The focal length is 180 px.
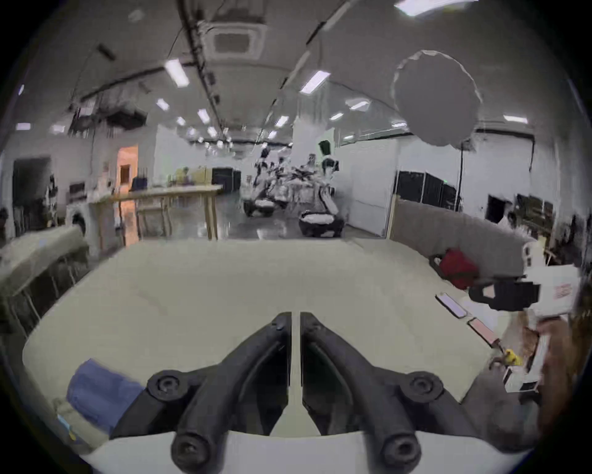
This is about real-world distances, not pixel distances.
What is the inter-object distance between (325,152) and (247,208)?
6.681ft

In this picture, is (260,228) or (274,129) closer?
(260,228)

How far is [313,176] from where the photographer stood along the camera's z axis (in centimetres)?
238.9

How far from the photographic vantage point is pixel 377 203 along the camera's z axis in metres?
2.87

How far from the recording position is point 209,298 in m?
0.52

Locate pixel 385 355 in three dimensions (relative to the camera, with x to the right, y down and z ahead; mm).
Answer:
(226, 297, 341)

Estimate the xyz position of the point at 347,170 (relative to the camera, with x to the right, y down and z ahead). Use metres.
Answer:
(1.078, -1.428, 3.454)

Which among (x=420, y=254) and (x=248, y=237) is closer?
(x=420, y=254)

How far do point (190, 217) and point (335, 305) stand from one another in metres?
4.15

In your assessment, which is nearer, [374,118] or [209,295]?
[209,295]

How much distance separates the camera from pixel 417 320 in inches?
17.63

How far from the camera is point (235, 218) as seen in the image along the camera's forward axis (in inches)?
146.58

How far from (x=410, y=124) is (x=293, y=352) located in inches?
71.93

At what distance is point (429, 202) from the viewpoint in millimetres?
3463

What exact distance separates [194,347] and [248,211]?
3.57 m

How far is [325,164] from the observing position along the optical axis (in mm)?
2429

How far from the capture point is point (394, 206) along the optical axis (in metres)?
1.29
